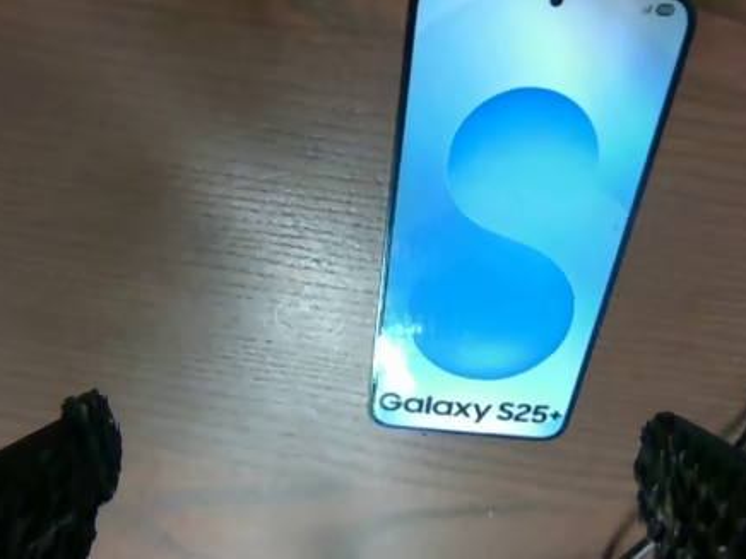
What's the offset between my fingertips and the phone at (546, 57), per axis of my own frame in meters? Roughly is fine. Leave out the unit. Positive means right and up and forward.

0.05, 0.05, 0.09

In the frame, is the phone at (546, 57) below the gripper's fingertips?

no

